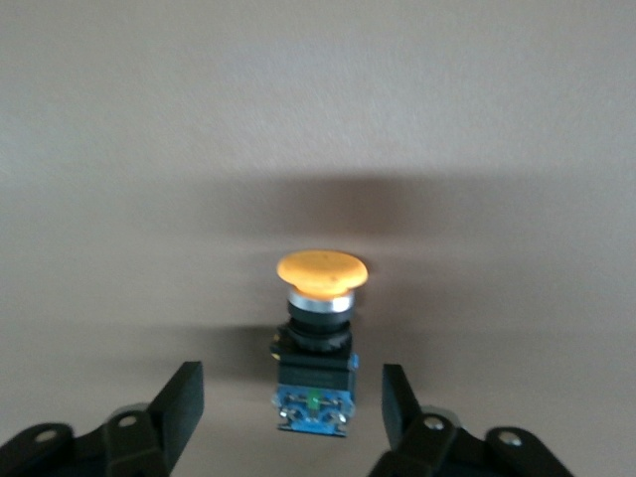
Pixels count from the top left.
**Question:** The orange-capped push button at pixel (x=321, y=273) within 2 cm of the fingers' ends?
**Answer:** no

